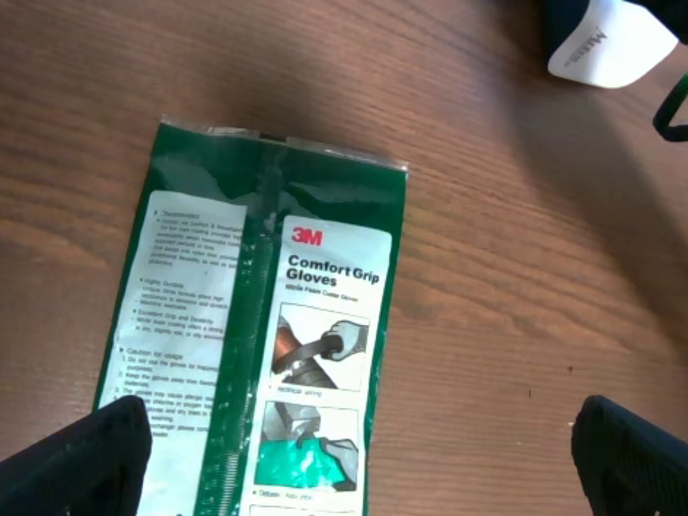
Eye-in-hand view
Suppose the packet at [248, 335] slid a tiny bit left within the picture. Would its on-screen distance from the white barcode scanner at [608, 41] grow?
yes
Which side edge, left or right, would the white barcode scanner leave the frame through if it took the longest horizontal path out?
left
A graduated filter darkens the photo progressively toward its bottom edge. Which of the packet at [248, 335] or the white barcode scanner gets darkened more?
the packet
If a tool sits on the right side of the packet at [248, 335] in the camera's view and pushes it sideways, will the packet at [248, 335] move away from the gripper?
yes
